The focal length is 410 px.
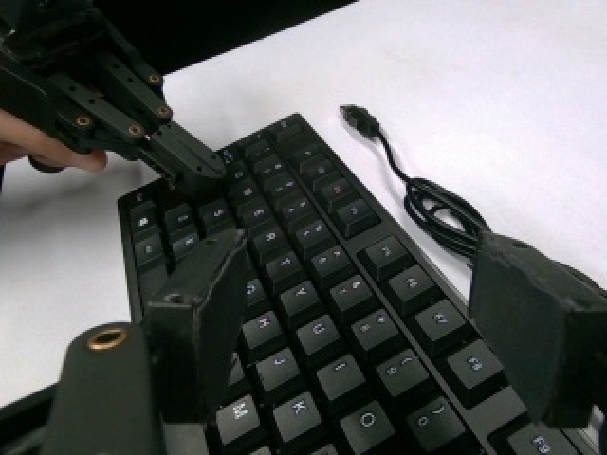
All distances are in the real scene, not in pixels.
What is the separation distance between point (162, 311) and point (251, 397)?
3.66 inches

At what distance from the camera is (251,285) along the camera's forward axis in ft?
0.592

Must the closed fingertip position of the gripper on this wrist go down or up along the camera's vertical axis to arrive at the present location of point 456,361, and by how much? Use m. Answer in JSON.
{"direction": "down", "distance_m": 0.036}

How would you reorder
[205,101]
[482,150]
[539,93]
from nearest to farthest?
[482,150]
[539,93]
[205,101]

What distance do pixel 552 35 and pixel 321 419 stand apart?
31.7 cm

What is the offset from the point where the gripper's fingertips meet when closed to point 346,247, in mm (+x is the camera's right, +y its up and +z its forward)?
(6, 0, 73)

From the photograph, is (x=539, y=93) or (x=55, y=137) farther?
(x=539, y=93)

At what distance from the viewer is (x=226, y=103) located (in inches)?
13.44

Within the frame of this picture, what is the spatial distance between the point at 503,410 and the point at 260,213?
136mm

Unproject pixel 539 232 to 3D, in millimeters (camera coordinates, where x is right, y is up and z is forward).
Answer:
(109, -2, 186)

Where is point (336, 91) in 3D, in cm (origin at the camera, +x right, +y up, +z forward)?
(2.5, 10.3, 31.3)

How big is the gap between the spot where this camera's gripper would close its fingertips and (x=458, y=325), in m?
0.057

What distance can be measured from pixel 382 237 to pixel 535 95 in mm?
159

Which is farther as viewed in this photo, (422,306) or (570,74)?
(570,74)

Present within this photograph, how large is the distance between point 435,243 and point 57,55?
207 millimetres

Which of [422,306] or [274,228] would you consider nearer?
[422,306]

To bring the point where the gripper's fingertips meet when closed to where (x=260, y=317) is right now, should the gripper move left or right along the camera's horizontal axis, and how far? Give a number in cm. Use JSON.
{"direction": "left", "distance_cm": 3.0}

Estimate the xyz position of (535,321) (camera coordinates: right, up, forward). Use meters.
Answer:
(0.042, -0.017, 0.072)

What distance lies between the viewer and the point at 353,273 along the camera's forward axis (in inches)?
6.82

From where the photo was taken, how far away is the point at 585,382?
0.066m

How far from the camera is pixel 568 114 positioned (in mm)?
234

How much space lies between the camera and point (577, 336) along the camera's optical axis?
0.064 meters

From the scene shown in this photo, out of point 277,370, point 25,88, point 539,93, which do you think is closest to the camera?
point 277,370

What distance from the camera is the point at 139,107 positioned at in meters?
0.223

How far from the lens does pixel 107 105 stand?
207 millimetres

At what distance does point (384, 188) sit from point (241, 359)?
0.402 feet

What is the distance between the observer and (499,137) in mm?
235
